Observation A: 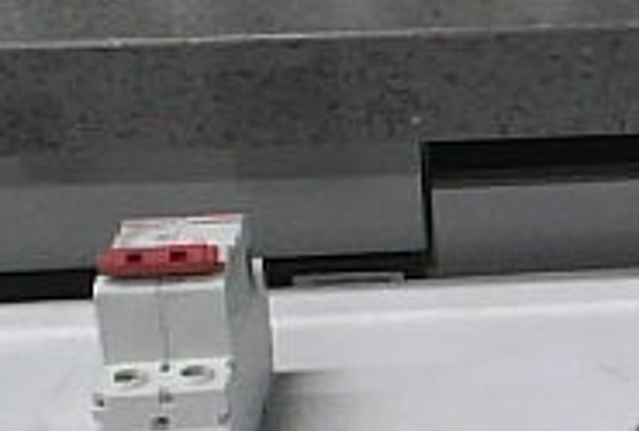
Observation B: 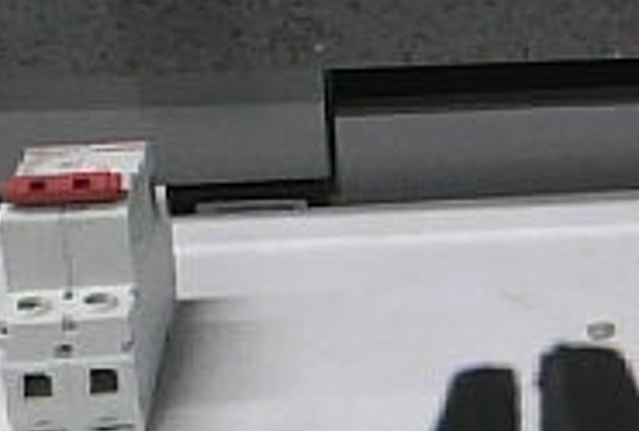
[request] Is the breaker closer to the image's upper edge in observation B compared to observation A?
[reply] yes
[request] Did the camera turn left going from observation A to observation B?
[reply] no
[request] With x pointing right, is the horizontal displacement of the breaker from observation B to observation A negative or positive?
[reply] positive
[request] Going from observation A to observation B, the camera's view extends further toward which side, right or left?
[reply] right
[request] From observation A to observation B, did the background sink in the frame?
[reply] no
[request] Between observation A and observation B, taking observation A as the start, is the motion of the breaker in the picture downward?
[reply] no
